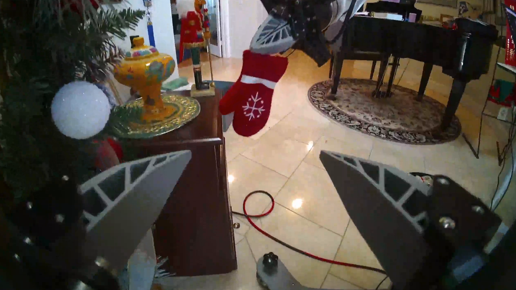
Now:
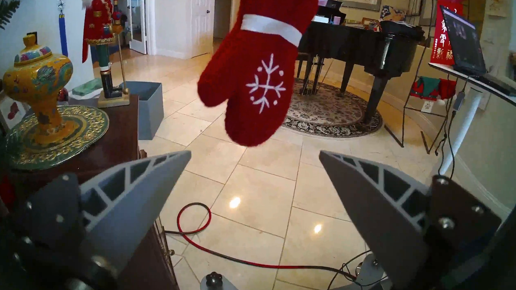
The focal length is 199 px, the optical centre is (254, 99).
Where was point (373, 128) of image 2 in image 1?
[451, 136]
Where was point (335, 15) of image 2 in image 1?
[410, 12]
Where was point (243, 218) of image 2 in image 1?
[304, 211]
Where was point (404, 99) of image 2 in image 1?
[483, 105]
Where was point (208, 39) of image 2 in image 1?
hidden
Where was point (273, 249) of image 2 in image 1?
[330, 245]
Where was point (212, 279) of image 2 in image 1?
[269, 259]
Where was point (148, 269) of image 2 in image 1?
[215, 237]
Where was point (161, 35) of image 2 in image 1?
[234, 40]
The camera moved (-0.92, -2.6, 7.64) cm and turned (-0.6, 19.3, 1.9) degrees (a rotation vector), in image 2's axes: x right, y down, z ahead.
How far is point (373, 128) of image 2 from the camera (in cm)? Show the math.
Same point in image 1: (451, 136)
Lens distortion: too large to triangulate
Depth by eye: about 202.8 cm
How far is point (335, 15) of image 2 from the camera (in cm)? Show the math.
Same point in image 1: (410, 12)
Lens distortion: too large to triangulate
Depth by eye: about 227.3 cm
